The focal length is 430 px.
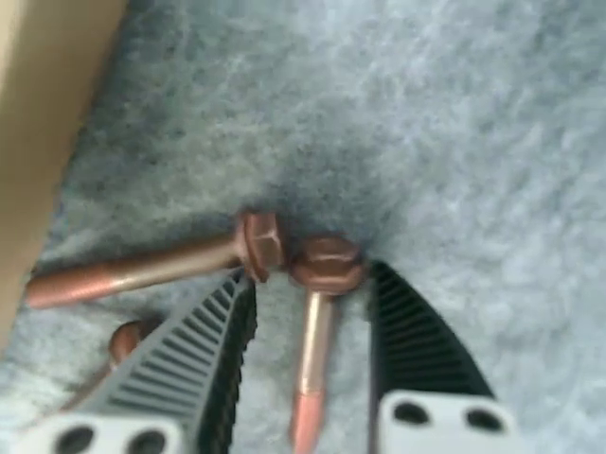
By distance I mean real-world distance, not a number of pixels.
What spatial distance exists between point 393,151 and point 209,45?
0.056 m

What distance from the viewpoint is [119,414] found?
3.04 inches

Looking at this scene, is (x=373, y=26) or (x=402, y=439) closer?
(x=402, y=439)

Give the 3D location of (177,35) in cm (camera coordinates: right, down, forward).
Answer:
(-2.9, -4.8, 10.8)

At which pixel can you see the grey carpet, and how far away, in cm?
(454, 124), 11.5 cm

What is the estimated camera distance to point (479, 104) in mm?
113

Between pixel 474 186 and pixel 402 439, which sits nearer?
pixel 402 439

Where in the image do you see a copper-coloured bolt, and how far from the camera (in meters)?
[317, 313], 0.127 meters

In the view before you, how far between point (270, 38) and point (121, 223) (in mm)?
69

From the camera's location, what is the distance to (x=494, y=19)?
10.5cm

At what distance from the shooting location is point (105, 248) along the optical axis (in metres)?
0.133

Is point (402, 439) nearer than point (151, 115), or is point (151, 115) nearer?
point (402, 439)

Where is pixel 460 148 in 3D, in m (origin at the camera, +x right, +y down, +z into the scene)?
(0.045, -0.021, 0.117)

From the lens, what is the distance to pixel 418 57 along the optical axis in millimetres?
109

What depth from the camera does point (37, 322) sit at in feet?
0.447

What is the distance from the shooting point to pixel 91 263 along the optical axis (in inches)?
5.14

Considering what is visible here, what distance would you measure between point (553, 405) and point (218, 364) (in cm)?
12.9

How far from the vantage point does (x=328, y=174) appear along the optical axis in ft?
0.399

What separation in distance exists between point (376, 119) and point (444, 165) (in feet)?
0.076

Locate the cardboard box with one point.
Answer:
(43, 105)
